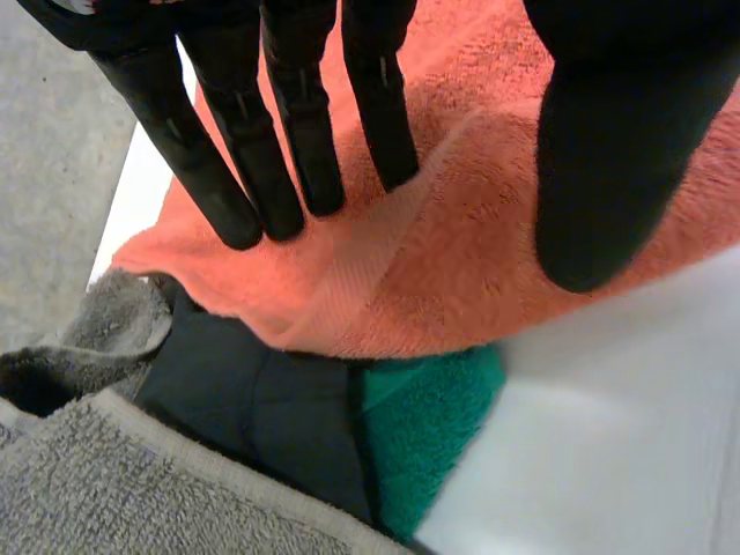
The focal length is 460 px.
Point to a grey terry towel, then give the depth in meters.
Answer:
(104, 474), 0.139 meters

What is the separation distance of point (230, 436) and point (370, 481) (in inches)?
1.93

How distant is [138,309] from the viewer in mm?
251

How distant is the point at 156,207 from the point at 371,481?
1.156 feet

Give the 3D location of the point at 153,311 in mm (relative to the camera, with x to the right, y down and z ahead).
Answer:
(-120, 17, 249)

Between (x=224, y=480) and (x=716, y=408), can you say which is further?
(x=224, y=480)

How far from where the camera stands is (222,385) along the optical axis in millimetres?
161

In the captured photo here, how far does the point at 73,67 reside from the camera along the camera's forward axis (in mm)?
459

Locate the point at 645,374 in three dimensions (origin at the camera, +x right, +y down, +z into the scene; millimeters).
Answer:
(73, 25, 119)

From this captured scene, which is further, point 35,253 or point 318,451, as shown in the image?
point 35,253

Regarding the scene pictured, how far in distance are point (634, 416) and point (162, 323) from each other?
22.0 centimetres

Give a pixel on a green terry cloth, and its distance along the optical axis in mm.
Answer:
(423, 411), 146 mm

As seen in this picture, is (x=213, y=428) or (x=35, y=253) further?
(x=35, y=253)

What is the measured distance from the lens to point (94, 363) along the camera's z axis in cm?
22.0

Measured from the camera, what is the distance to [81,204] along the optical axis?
18.79 inches

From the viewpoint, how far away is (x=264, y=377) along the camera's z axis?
0.160m

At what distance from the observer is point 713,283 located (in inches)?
4.54

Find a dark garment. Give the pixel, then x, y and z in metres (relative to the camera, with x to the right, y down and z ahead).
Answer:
[266, 406], at (-0.036, 0.043, 0.154)

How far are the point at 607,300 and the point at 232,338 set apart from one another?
0.131m

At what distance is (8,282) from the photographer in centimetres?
44.2
